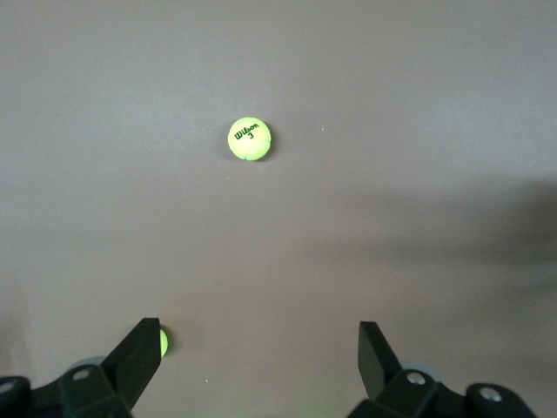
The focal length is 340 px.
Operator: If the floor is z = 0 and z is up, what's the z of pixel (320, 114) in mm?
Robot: 0 millimeters
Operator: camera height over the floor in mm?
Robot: 591 millimeters
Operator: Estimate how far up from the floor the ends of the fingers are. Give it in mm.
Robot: 440 millimeters
